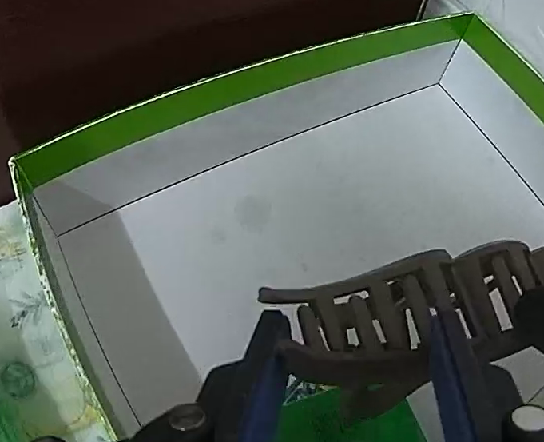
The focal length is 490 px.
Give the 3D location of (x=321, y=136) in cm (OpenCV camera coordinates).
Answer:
(2.9, -5.1, 29.0)

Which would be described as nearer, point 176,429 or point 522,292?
point 176,429

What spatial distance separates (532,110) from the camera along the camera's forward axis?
261mm

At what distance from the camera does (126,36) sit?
194mm

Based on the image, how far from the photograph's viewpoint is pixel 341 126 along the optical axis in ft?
0.968

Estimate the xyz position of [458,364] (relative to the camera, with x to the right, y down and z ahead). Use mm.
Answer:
(37, 30, 91)

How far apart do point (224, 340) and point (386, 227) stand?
10.9cm

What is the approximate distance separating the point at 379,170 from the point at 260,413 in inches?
8.46

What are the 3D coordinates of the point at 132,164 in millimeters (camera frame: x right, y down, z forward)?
(-68, -26, 228)

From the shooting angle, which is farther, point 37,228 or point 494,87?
point 494,87

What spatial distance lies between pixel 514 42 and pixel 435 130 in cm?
7.9

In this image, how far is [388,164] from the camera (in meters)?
0.286

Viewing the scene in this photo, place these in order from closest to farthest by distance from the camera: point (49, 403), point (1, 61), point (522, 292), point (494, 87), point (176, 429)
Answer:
point (176, 429)
point (522, 292)
point (1, 61)
point (49, 403)
point (494, 87)

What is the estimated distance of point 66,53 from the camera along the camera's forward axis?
184mm

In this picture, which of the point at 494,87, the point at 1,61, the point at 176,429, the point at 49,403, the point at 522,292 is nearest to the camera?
the point at 176,429

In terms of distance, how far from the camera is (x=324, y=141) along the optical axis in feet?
0.945

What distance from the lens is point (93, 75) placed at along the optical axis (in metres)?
0.201

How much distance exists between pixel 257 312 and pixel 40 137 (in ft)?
0.437

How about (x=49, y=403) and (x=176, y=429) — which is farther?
(x=49, y=403)

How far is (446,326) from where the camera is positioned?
0.343 ft

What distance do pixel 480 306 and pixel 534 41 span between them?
19.6 centimetres

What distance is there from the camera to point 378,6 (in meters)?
0.258

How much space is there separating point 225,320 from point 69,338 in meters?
0.091
